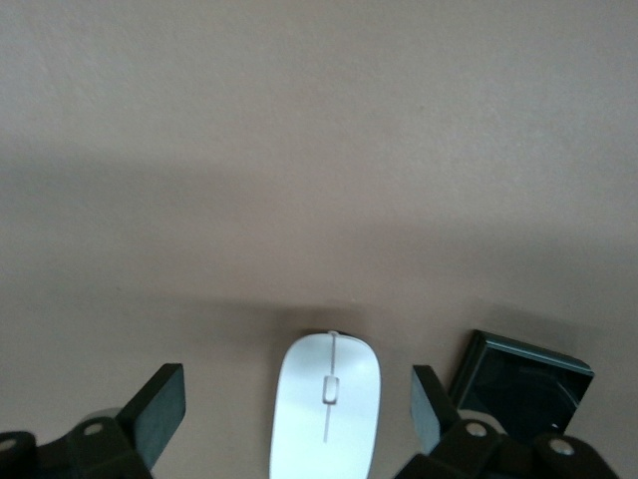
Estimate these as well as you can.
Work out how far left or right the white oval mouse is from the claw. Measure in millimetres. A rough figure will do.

14 millimeters right.

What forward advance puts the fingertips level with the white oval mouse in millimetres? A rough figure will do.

30 millimeters.

